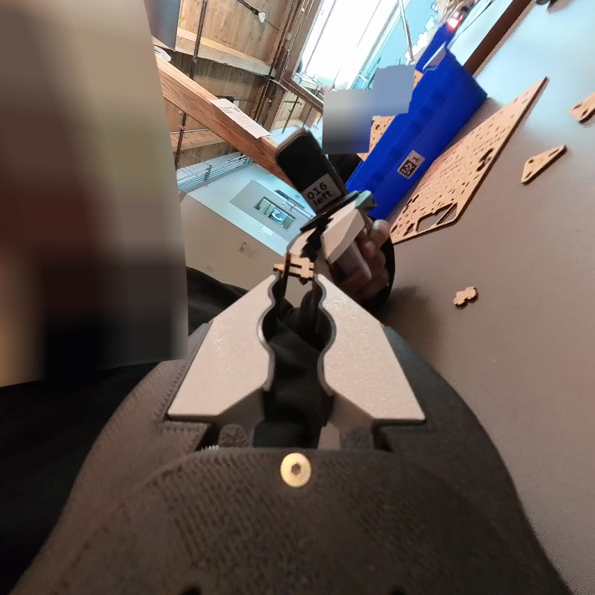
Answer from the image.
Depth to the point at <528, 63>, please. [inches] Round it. Close to 13 inches.
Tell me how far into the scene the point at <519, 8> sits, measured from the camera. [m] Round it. It's roughly 0.50 metres from the lens.
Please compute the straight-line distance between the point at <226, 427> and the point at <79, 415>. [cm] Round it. Roughly 26 centimetres in a straight line.
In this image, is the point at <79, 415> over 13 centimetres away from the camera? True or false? true
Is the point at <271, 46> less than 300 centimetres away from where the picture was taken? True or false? false
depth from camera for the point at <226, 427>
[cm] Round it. It's 6 centimetres away.
